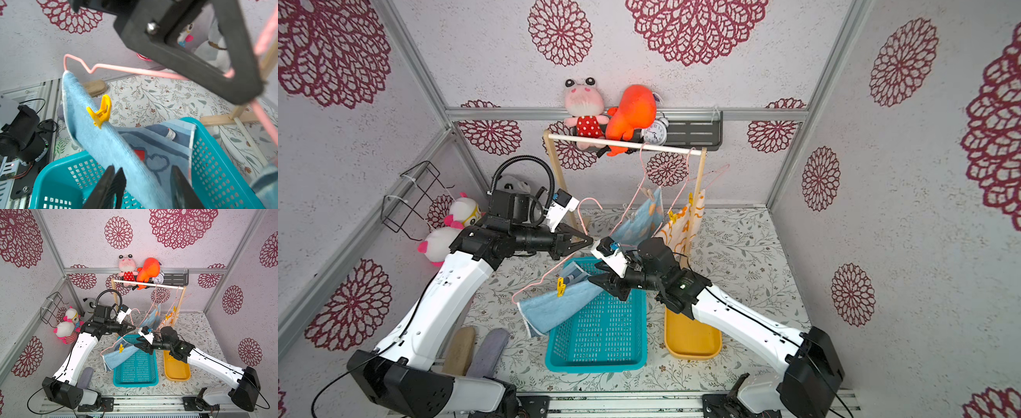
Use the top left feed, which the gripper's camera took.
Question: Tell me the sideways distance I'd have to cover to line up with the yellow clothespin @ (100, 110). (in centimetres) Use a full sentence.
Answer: Compared with the fingertips, the yellow clothespin @ (100, 110) sits off to the side by 4.8 centimetres left.

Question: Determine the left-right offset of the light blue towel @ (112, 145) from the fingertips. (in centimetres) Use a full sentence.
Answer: Measured left/right from the fingertips, the light blue towel @ (112, 145) sits 3.6 centimetres left.

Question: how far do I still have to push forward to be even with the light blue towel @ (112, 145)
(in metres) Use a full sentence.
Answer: Projected onto the approach axis, the distance from the fingertips to the light blue towel @ (112, 145) comes to 0.058 metres.

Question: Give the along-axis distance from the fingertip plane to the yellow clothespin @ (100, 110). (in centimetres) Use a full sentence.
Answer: The along-axis distance from the fingertips to the yellow clothespin @ (100, 110) works out to 7.2 centimetres.

